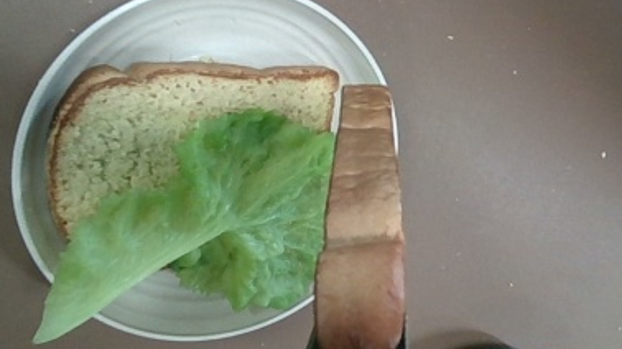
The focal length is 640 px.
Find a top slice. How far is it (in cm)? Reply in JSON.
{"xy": [119, 127], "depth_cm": 30.9}
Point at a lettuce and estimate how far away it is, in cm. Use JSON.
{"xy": [236, 223], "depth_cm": 32.2}
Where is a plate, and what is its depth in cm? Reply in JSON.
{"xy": [239, 22], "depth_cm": 33.9}
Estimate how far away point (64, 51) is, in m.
0.289
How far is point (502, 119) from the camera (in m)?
0.452
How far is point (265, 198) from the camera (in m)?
0.332
